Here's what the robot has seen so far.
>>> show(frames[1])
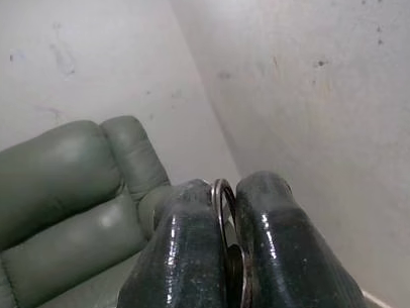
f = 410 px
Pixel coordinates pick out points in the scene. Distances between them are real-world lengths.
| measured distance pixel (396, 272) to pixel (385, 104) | 45.8 cm |
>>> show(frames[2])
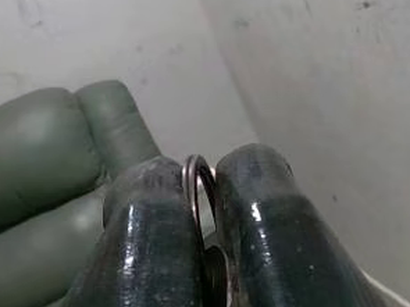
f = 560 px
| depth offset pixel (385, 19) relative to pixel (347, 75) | -20.2 cm |
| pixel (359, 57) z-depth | 106.6 cm |
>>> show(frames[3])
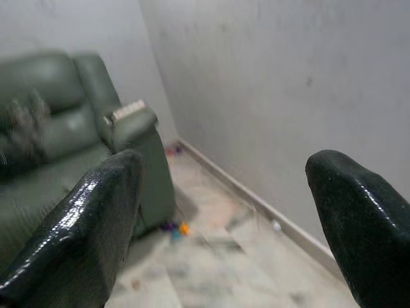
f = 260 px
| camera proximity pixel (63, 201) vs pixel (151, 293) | pixel (63, 201) |
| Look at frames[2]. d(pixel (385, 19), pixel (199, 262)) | 94.7 cm |
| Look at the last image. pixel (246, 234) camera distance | 109.9 cm |
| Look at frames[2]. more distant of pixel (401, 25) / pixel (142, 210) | pixel (401, 25) |
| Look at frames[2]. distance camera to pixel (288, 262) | 6.7 cm |
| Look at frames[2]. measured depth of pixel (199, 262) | 6.8 cm |
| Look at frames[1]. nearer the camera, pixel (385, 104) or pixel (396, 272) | pixel (385, 104) |
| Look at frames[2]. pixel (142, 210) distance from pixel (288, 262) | 2.0 cm |
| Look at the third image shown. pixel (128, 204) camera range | 8.3 cm |
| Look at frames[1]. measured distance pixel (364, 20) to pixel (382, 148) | 27.7 cm |
